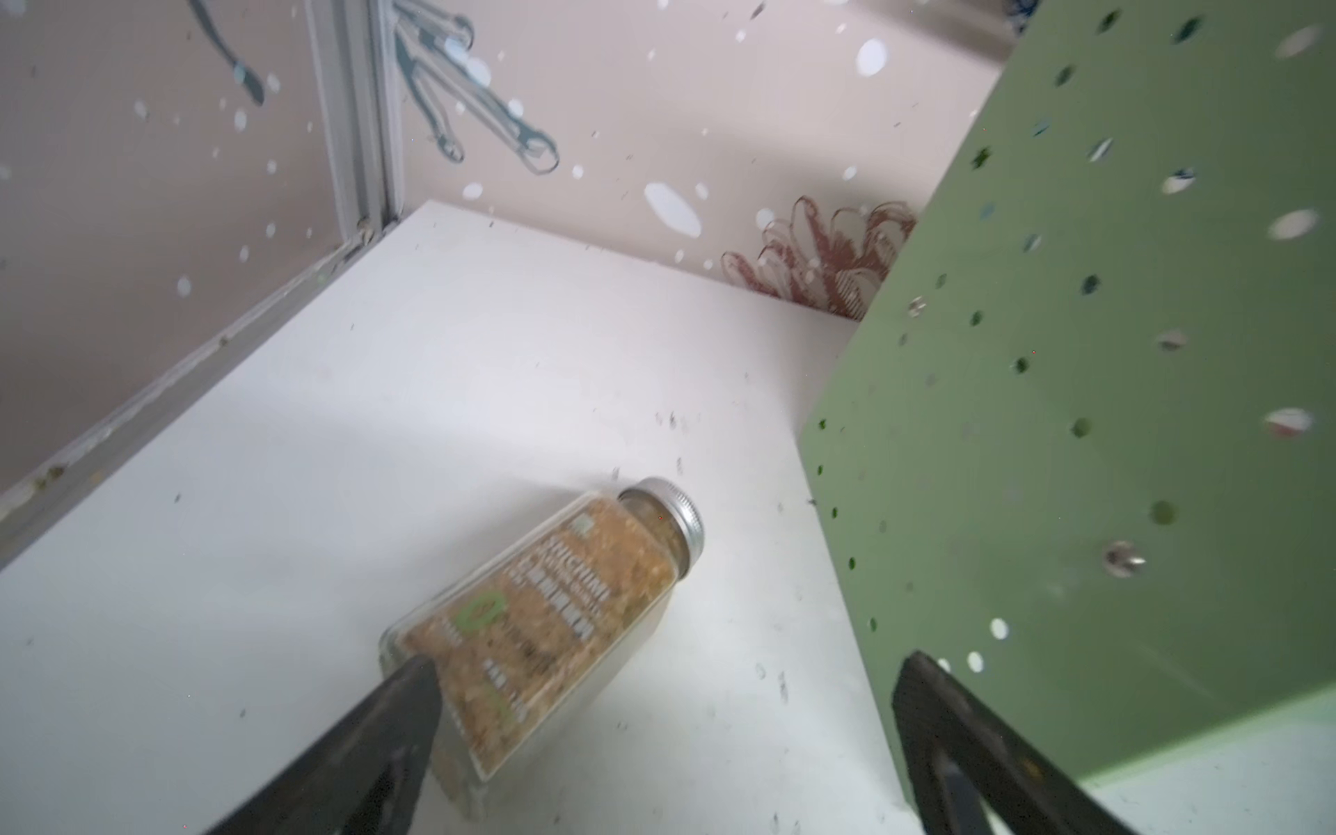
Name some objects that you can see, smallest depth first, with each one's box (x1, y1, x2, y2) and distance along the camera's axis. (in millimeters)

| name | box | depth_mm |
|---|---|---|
| spice jar | [380, 478, 703, 820] | 137 |
| green perforated panel | [800, 0, 1336, 777] | 143 |

